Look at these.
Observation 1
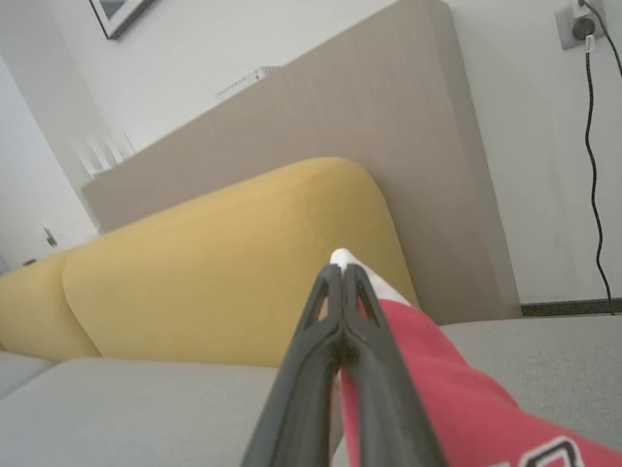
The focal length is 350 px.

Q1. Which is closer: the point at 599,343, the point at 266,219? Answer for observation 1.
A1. the point at 599,343

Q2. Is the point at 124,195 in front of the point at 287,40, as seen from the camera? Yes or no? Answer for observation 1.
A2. no

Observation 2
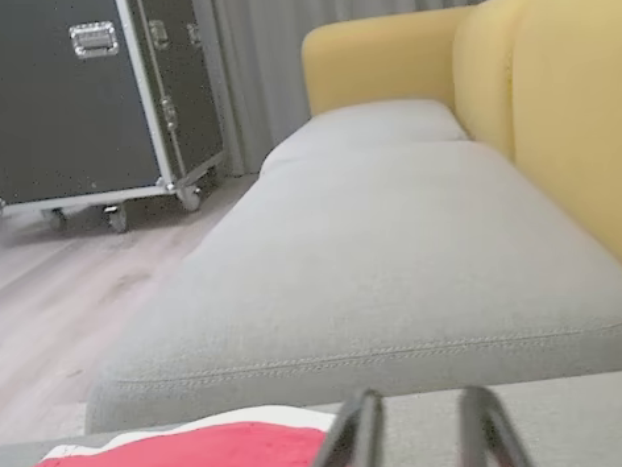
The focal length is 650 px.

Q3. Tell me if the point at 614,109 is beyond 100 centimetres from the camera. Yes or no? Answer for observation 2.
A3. no

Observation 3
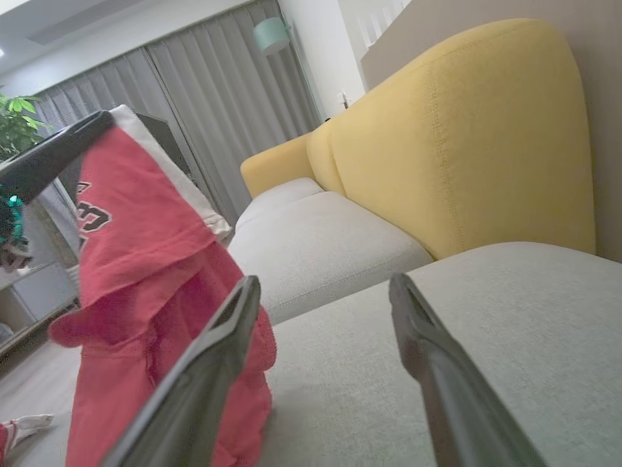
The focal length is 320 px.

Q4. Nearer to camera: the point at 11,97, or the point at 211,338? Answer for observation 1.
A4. the point at 211,338

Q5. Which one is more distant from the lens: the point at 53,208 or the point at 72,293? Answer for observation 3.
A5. the point at 53,208

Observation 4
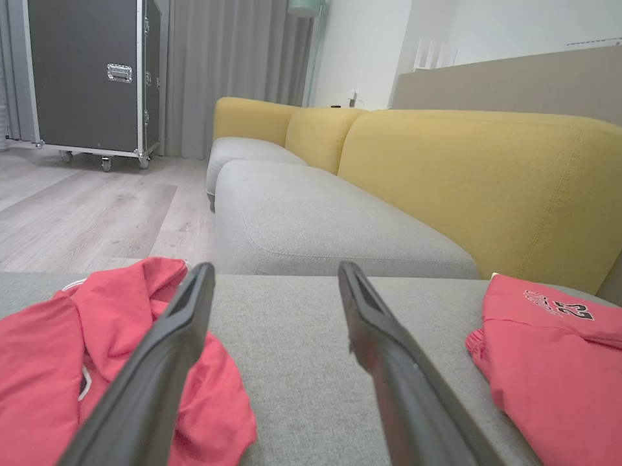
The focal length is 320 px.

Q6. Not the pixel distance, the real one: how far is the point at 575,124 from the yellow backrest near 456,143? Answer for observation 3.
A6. roughly 21.3 centimetres

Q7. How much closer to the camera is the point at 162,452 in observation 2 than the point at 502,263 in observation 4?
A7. 49.1 centimetres

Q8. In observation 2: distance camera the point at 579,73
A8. roughly 92.5 centimetres

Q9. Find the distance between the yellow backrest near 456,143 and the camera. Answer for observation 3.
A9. roughly 54.5 centimetres

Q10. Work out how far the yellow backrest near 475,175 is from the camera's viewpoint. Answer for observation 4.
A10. roughly 86.2 centimetres

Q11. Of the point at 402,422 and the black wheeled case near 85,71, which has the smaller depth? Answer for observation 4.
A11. the point at 402,422

